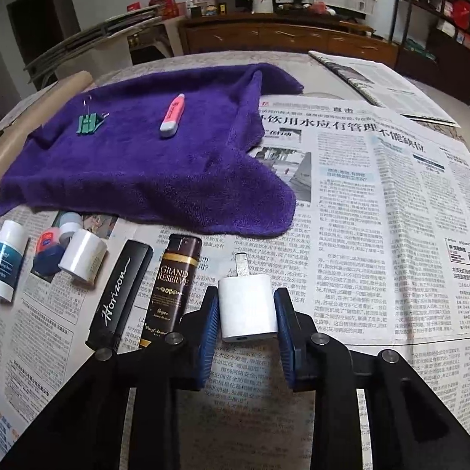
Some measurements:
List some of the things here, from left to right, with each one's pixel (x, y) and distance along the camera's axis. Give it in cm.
1. white cylindrical container: [69, 222], 14.5 cm
2. white cylindrical container: [82, 258], 12.5 cm
3. green binder clip: [88, 123], 23.6 cm
4. pink highlighter: [168, 127], 20.3 cm
5. black and gold lighter: [178, 265], 13.5 cm
6. newspaper: [382, 86], 28.4 cm

